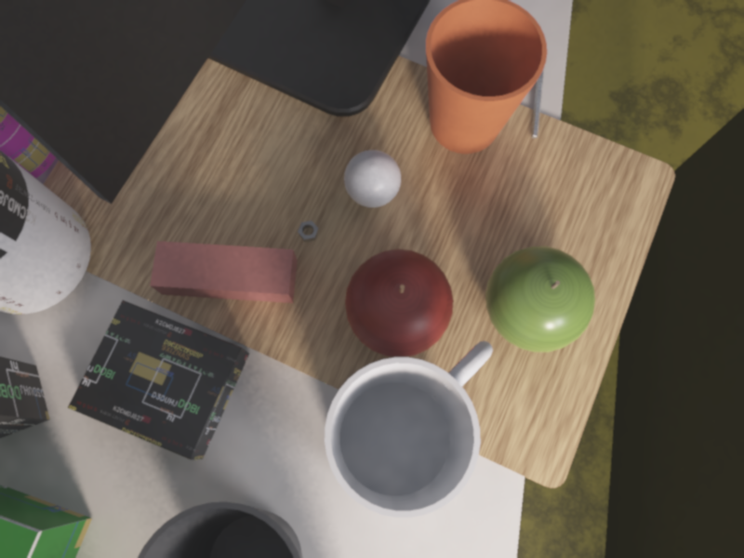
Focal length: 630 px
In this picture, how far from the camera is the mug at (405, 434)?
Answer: 412mm
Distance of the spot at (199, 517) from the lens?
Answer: 328mm
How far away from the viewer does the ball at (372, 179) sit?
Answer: 422mm
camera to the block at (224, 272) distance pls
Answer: 418mm
